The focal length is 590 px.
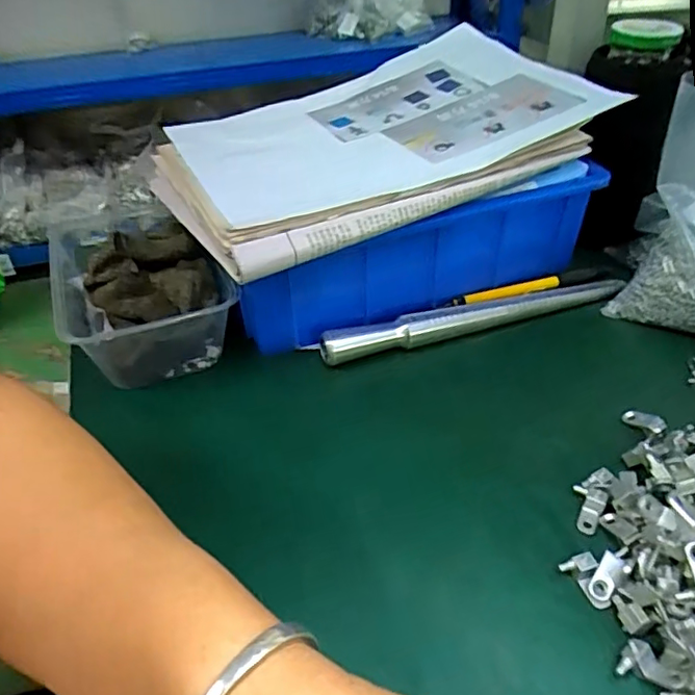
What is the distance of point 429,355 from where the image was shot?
417 millimetres

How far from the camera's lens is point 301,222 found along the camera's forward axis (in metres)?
0.35

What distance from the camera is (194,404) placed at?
39.8cm

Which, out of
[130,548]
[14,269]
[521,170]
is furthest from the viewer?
[14,269]

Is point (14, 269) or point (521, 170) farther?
point (14, 269)

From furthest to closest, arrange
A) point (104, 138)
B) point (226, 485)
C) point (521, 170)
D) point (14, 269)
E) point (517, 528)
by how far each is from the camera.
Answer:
point (104, 138) → point (14, 269) → point (521, 170) → point (226, 485) → point (517, 528)

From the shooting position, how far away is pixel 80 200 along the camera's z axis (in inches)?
91.05

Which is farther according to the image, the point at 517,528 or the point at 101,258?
the point at 101,258

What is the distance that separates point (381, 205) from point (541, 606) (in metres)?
0.23

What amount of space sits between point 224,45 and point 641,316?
2.19m

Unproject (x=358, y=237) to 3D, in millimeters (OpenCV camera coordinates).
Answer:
(7, -67, 355)

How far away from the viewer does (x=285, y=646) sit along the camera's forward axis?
0.532 feet

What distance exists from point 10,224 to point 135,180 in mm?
463

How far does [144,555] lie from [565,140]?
37.0cm

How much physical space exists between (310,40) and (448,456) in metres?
1.77

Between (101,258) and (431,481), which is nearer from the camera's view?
(431,481)

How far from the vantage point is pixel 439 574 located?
0.28m

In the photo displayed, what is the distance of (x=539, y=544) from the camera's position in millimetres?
292

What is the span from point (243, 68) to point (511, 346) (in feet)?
7.00

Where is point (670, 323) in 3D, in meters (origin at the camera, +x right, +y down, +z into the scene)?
(0.226, -0.017, 0.409)

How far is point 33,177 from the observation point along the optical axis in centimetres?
227.6

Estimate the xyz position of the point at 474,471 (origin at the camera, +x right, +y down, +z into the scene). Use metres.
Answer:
(0.070, 0.068, 0.322)

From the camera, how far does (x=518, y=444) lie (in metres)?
0.34
